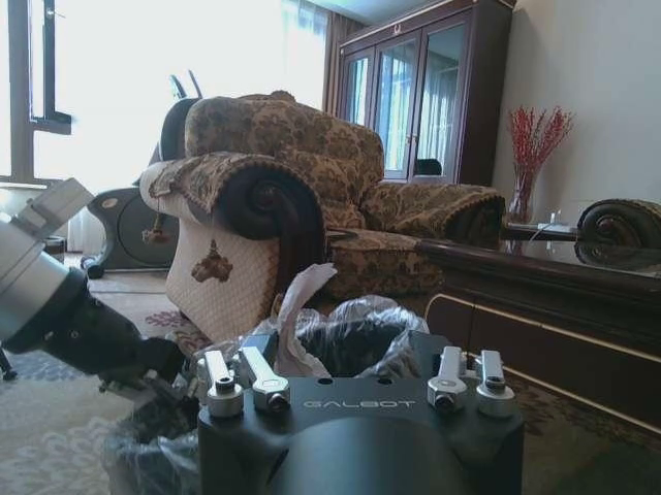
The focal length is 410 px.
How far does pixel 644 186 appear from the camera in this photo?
7.256 feet

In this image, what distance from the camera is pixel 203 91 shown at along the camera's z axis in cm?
333.1

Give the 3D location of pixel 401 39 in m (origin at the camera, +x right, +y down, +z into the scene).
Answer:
(0.594, -1.655, 3.148)

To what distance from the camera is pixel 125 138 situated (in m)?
3.069

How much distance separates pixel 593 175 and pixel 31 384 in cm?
288.4

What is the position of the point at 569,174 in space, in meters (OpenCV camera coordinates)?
(1.542, -0.478, 2.531)

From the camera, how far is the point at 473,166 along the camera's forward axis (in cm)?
282.1

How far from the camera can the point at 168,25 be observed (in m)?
3.128

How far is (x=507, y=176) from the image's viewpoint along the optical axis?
9.442 feet

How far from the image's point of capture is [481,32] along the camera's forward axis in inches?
105.03

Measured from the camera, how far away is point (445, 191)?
1.610m

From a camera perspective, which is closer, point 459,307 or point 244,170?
point 459,307

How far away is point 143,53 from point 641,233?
3.339 m

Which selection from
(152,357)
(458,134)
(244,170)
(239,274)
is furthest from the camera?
(458,134)

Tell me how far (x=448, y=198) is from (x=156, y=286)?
1616 mm

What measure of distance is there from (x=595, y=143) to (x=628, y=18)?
700 mm

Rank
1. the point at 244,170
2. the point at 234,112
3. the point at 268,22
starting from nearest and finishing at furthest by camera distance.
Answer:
1. the point at 244,170
2. the point at 234,112
3. the point at 268,22

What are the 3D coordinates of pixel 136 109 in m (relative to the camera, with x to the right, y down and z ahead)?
(-1.451, -1.083, 3.089)

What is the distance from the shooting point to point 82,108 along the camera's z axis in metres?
2.892

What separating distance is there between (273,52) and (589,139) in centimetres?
266.1

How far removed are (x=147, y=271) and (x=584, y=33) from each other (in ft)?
10.201

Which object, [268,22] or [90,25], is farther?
[268,22]

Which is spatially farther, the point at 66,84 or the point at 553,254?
the point at 66,84
